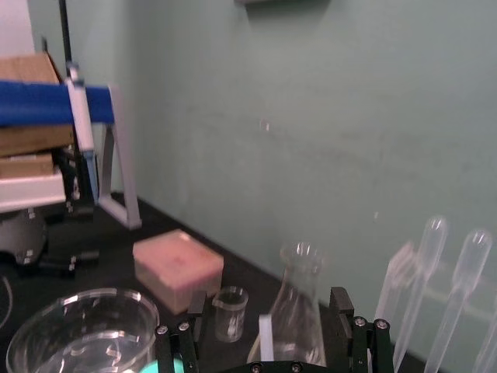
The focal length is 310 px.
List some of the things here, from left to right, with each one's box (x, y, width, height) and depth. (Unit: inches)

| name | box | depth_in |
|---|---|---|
| cardboard box | [0, 53, 74, 104] | 58.3 |
| cardboard box | [0, 154, 54, 26] | 59.0 |
| round glass dish | [6, 288, 153, 85] | 10.5 |
| pink plastic box | [133, 229, 91, 85] | 16.6 |
| small glass beaker | [212, 286, 36, 57] | 15.1 |
| glass erlenmeyer flask | [248, 242, 77, 124] | 11.3 |
| white plastic strip | [259, 314, 15, 47] | 6.5 |
| white micropipette | [393, 217, 55, 156] | 7.8 |
| white micropipette | [424, 230, 68, 143] | 7.2 |

